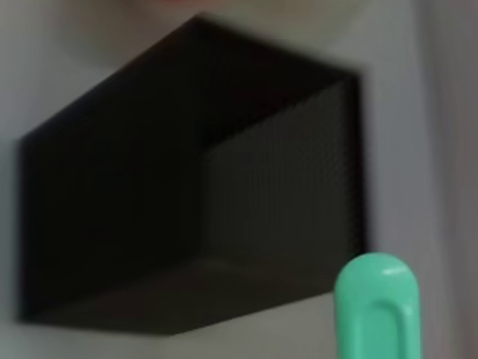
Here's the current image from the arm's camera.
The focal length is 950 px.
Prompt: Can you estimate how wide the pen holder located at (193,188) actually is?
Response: Somewhere near 12.8 centimeters.

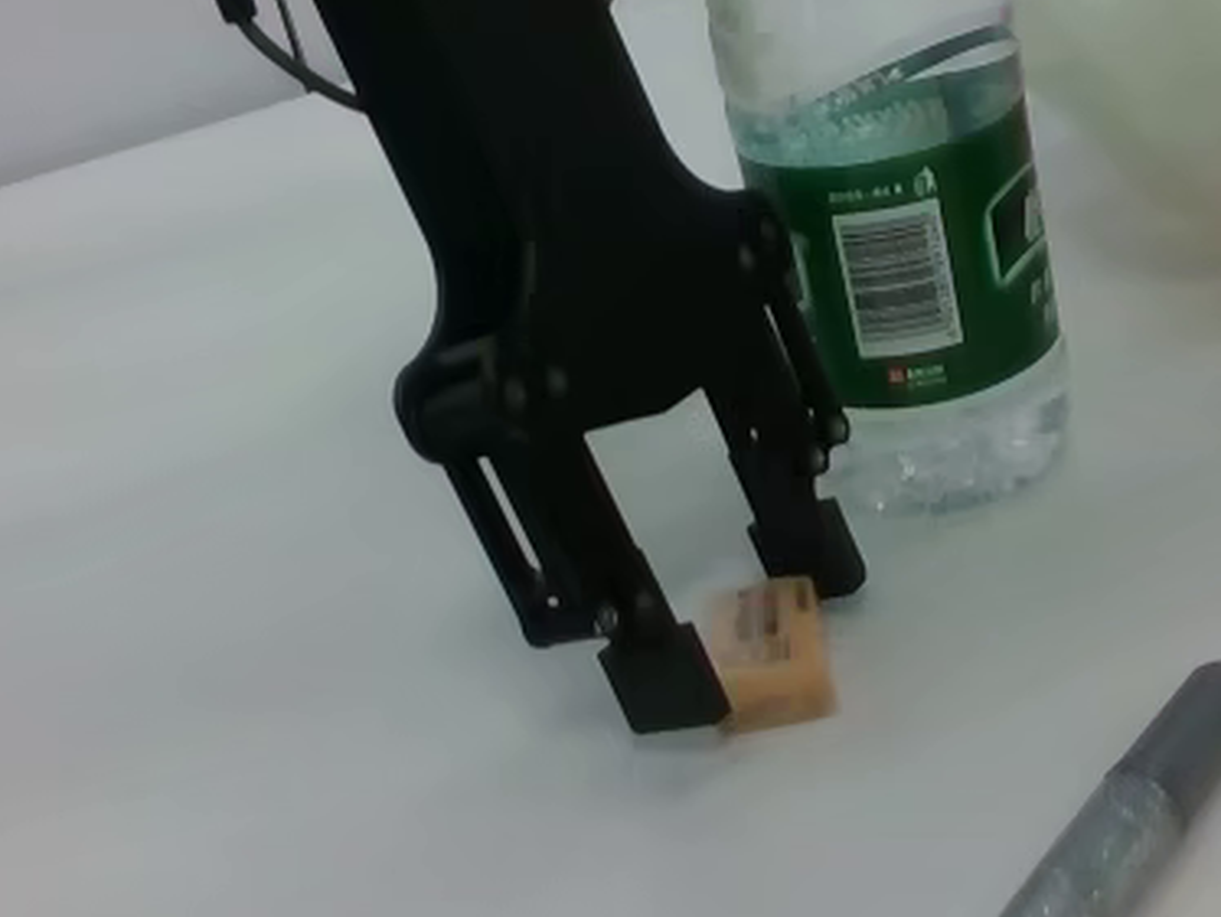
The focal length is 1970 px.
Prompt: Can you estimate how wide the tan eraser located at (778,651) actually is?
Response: Somewhere near 2.1 centimeters.

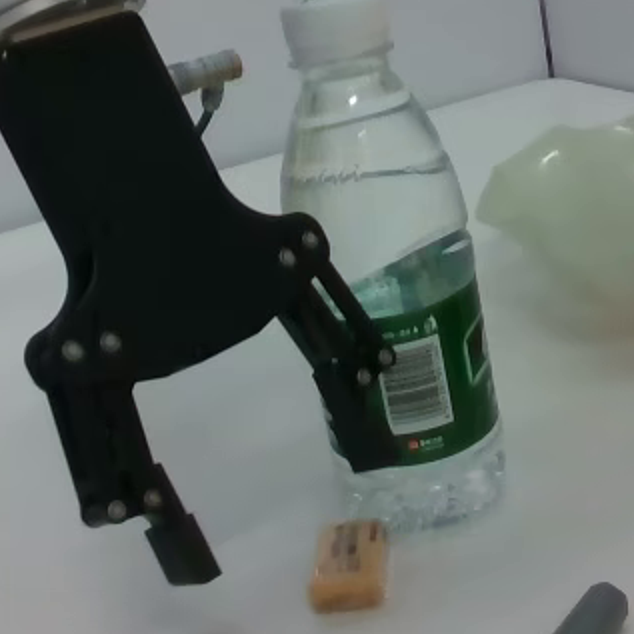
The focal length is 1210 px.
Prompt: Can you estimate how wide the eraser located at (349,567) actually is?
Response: Somewhere near 2.2 centimeters.

